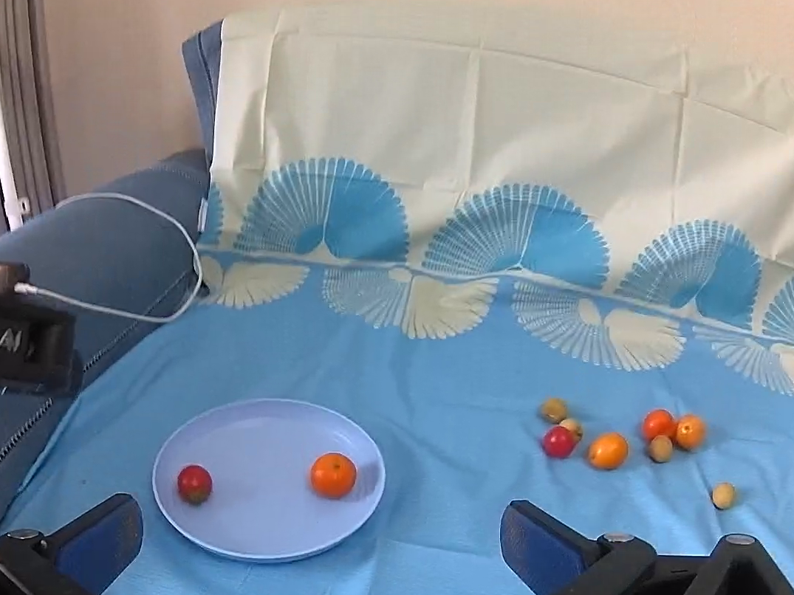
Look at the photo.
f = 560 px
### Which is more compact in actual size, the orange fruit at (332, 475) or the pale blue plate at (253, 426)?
orange fruit

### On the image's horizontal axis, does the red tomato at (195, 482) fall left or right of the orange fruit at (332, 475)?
left

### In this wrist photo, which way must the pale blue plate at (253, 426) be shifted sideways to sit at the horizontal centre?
right

